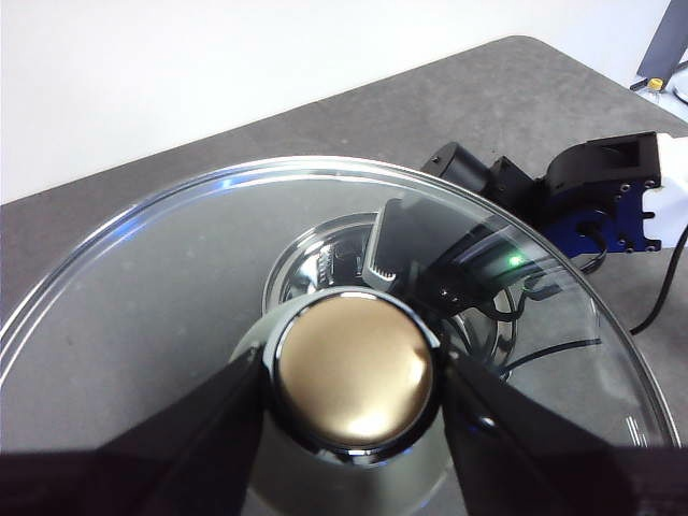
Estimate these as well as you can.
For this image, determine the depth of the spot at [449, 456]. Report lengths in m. 0.131 m
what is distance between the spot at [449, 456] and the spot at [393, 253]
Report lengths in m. 0.115 m
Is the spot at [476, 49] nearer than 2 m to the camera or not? yes
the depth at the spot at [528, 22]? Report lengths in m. 1.069 m
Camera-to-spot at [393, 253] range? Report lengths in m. 0.231 m
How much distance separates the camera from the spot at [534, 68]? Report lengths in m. 1.031 m
